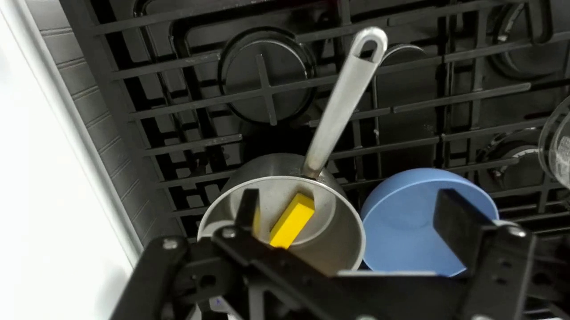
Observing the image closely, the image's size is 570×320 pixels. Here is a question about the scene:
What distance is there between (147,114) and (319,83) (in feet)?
0.706

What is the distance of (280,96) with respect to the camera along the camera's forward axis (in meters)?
0.408

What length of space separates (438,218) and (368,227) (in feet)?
1.029

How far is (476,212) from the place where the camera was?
0.131m

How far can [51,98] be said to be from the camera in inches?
16.49

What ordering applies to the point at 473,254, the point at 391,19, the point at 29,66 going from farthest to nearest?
the point at 29,66
the point at 391,19
the point at 473,254

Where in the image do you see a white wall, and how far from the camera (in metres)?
(48,200), 0.417 metres

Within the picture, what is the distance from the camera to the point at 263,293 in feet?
0.315

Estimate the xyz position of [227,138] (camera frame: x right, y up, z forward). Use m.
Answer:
(-0.076, 0.030, 0.419)

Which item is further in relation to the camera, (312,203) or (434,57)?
(312,203)

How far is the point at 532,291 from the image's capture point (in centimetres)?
11.5

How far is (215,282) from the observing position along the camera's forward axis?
0.379ft

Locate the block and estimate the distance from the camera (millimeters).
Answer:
(293, 220), 438 millimeters

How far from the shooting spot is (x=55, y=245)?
42.0 cm

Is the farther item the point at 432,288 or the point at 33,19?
the point at 33,19

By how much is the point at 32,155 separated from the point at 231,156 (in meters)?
0.241

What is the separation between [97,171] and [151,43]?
21.0cm

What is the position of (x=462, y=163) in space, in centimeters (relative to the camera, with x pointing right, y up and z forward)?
(23.8, -0.2, 44.4)

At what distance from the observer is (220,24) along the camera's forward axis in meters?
0.400
